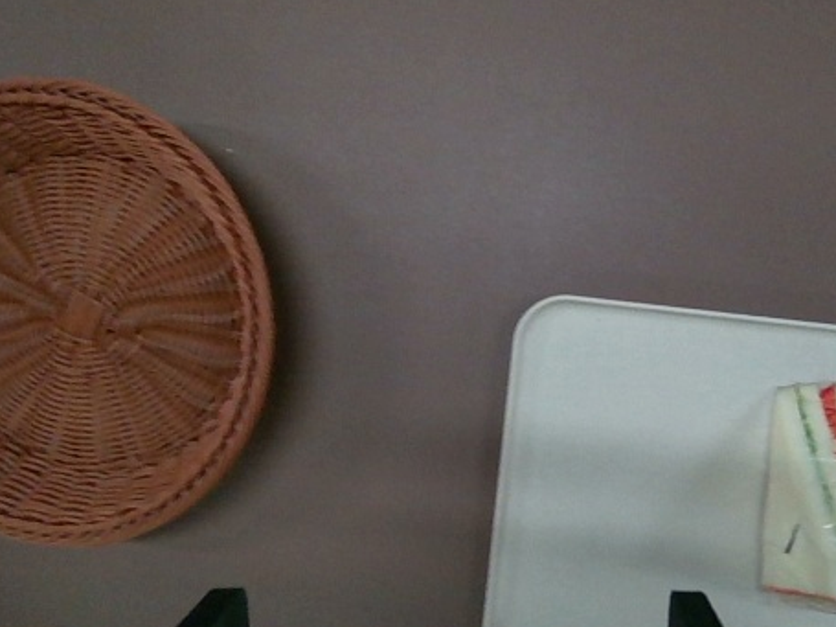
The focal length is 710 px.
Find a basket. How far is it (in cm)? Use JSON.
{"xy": [98, 300], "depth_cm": 48.2}
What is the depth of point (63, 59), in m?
0.480
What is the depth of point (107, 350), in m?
0.486
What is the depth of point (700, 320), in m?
0.471
